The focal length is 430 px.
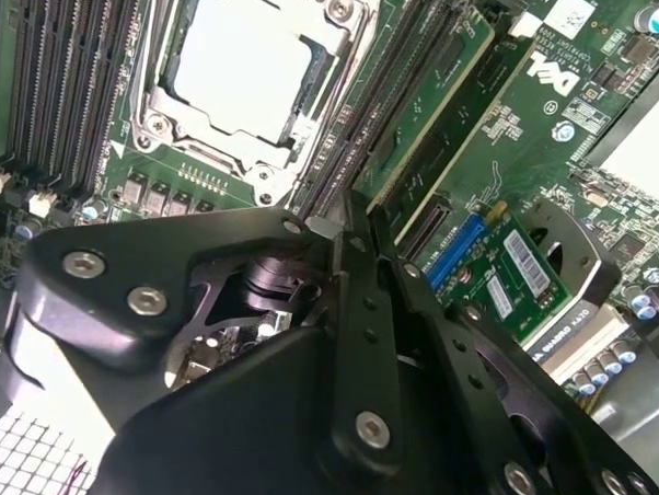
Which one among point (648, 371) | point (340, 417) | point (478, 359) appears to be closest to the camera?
point (340, 417)

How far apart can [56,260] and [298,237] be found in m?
0.06

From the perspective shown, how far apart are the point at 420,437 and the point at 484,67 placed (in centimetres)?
12.7

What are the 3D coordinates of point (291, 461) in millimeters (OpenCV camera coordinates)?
(-5, 30, 60)

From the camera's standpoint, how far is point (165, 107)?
0.17 meters

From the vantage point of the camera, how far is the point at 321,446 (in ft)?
0.20

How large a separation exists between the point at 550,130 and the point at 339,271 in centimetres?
11.7

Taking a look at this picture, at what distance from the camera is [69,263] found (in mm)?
70

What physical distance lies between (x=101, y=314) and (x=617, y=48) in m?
0.18

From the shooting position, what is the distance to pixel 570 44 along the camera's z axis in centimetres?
15.3

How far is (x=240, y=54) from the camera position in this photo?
154 mm

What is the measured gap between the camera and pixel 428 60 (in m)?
0.16

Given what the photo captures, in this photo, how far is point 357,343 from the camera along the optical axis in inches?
3.17

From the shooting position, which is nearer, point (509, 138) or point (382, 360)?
point (382, 360)

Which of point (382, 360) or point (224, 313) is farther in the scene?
point (224, 313)

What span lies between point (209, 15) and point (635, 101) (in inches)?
6.25

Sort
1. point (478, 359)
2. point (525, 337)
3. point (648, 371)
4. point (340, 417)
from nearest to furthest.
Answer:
1. point (340, 417)
2. point (478, 359)
3. point (525, 337)
4. point (648, 371)

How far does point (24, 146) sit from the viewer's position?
0.600ft

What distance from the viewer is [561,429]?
9.1 cm

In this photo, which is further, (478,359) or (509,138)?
(509,138)

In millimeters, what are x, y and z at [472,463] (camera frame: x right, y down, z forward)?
(22, 33, 67)

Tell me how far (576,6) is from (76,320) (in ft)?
0.57

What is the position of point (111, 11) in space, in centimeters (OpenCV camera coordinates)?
(-7.9, -8.6, 15.4)
